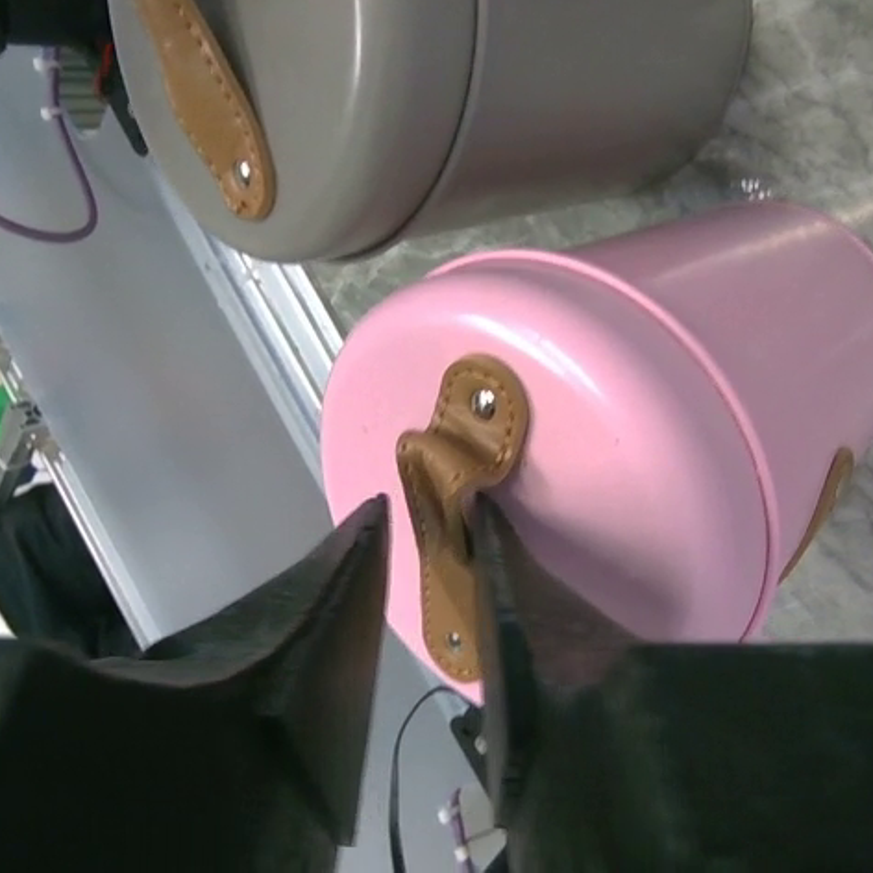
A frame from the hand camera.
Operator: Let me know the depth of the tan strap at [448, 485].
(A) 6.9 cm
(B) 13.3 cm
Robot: B
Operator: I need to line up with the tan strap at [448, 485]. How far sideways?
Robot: right by 0.4 cm
